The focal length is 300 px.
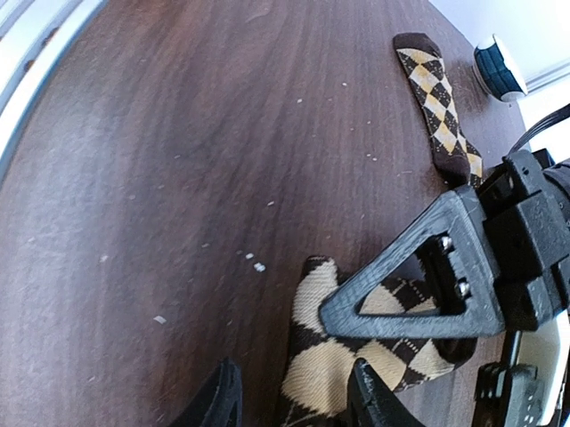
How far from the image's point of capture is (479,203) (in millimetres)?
112

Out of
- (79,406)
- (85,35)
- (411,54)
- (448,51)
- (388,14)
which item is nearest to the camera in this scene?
(79,406)

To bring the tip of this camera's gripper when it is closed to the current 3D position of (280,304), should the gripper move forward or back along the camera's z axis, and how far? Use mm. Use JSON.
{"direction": "forward", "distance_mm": 48}

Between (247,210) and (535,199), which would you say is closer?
(535,199)

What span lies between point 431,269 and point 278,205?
0.275 ft

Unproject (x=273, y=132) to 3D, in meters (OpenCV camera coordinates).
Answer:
(-0.008, -0.043, 0.161)

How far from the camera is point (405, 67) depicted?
0.827 ft

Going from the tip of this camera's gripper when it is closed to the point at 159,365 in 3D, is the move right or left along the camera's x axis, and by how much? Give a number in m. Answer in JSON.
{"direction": "left", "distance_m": 0.055}

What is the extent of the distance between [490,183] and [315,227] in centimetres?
9.1

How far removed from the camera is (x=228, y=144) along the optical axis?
0.145m

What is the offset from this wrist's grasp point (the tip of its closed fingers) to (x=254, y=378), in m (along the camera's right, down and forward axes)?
(-0.018, 0.023, 0.032)

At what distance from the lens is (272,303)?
138mm

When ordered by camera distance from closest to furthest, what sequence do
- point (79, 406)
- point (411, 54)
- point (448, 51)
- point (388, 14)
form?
point (79, 406)
point (411, 54)
point (388, 14)
point (448, 51)

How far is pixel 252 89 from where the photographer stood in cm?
16.0

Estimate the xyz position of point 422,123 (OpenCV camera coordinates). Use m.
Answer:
(0.120, -0.079, 0.246)

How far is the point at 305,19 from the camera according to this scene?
0.201 m

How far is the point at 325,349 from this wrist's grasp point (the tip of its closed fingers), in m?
0.031

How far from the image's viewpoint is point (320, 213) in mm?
164

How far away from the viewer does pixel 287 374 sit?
12.1 centimetres

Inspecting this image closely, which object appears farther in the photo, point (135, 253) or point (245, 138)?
point (245, 138)

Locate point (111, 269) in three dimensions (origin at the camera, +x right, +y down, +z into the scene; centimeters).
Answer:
(-7.1, 2.3, 10.6)

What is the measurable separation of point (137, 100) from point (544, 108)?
78.6cm

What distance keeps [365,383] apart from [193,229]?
9.2 cm

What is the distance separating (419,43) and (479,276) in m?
0.247

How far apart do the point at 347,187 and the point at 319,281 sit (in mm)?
65

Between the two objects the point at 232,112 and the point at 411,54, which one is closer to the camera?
the point at 232,112

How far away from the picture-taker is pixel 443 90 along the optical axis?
0.261 meters
